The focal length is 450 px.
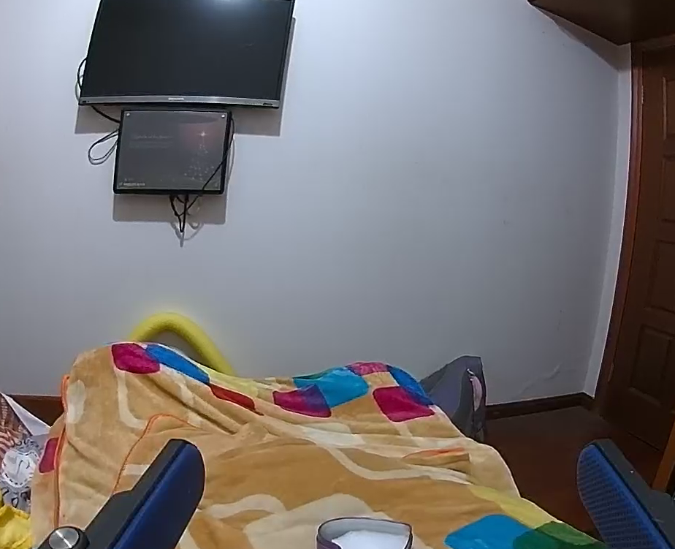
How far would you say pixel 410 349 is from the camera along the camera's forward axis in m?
1.79

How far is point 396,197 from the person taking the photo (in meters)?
1.68

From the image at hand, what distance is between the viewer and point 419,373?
1824mm

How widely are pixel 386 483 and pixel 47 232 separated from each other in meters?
1.45

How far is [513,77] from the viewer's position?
5.676ft

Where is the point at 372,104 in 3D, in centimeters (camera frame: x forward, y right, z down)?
(160.2, 11.7, -63.7)

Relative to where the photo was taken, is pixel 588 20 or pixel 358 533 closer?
pixel 358 533

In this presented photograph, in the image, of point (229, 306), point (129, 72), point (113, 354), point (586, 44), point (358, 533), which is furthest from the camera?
point (586, 44)

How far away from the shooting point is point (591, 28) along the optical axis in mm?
1757

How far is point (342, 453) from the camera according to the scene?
1.931 feet

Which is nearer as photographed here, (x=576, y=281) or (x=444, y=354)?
(x=444, y=354)

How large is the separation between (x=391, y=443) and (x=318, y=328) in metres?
0.91

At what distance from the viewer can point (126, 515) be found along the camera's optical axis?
0.251 feet

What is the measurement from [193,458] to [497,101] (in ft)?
6.34

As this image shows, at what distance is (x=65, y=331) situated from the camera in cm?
142.8

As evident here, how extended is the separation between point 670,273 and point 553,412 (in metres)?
0.94

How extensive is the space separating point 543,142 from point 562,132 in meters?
0.14

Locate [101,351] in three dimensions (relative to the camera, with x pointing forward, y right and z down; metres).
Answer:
(0.781, -0.463, 0.138)

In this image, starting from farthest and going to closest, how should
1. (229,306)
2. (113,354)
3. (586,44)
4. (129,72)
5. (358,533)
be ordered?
(586,44)
(229,306)
(129,72)
(113,354)
(358,533)

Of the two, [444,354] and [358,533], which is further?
[444,354]

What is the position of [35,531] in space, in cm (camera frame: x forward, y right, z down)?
(44.7, -44.1, 33.8)

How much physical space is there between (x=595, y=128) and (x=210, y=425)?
6.960 ft

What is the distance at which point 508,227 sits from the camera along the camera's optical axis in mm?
1827
